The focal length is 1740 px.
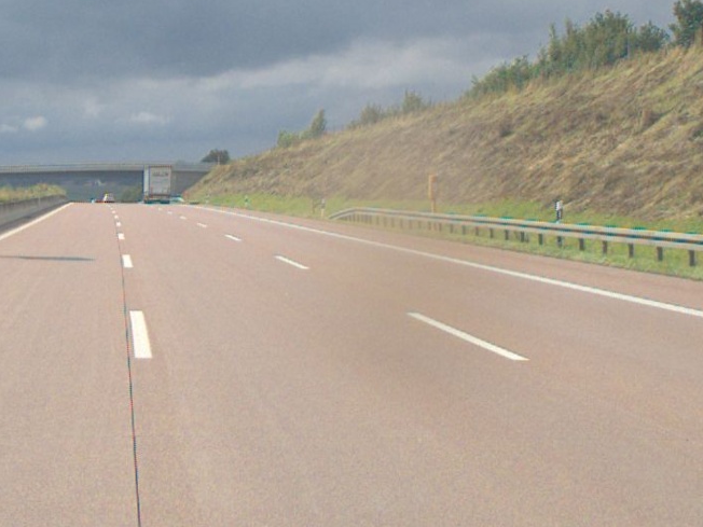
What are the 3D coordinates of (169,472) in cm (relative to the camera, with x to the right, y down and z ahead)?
(-97, 106, 931)

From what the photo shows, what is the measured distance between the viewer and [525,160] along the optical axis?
7884 centimetres

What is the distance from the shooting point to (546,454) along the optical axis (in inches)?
399

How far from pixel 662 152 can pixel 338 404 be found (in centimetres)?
4808

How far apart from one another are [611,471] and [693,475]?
43 centimetres

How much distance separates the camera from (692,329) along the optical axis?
1956 centimetres

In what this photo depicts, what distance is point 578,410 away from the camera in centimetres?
1223

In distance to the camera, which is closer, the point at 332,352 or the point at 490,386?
the point at 490,386

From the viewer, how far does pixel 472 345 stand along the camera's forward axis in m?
17.1

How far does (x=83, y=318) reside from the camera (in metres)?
19.7

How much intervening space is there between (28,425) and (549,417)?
351cm

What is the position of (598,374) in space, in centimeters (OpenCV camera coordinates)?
(204, 88, 1474)

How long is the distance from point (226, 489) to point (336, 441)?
1826 mm

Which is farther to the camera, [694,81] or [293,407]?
[694,81]

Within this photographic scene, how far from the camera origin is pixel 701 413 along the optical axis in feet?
40.3

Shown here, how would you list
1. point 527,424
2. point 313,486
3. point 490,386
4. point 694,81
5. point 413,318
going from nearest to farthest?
point 313,486
point 527,424
point 490,386
point 413,318
point 694,81

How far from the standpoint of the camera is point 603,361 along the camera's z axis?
1575cm

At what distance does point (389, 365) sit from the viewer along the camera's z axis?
15150mm

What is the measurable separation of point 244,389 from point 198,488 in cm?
435

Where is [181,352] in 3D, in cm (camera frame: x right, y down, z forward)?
(-156, 78, 1602)

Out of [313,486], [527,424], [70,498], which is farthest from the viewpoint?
[527,424]

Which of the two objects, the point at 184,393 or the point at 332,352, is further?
the point at 332,352

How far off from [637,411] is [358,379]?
259cm
